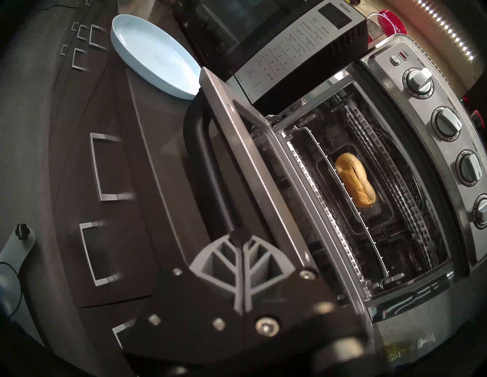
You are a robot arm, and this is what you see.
Q: What is the true length of the golden-tan bagel, not its size in pixels?
A: 4.1 inches
Q: How much is the width of the golden-tan bagel?
A: 1.6 inches
